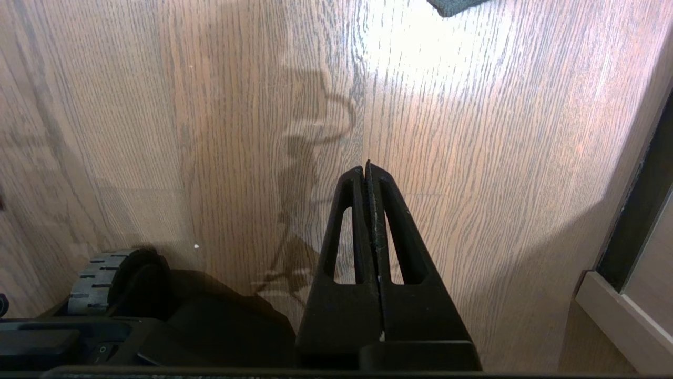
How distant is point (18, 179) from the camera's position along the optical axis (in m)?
0.483

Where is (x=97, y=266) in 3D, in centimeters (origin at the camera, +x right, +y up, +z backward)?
(-30.5, -10.3, -43.2)

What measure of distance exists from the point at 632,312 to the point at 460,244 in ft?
0.746

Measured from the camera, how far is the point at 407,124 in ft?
1.442

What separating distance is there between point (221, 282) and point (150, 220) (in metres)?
0.145

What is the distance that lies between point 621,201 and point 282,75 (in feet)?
1.643

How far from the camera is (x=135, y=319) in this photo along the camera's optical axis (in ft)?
1.222

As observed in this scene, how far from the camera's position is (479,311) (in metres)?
0.556

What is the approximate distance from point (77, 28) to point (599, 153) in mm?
679

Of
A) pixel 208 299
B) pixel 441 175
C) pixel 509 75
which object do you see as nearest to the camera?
pixel 509 75

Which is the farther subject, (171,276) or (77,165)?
(171,276)

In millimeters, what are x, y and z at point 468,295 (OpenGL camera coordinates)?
(219, -177, -545)

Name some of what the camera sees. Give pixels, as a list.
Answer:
- cloth (451, 6)

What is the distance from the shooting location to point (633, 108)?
41.9cm

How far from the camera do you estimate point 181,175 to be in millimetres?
473

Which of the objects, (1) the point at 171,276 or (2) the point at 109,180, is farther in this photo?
(1) the point at 171,276

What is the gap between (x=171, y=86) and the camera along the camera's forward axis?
1.397 ft

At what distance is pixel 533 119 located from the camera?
17.00 inches
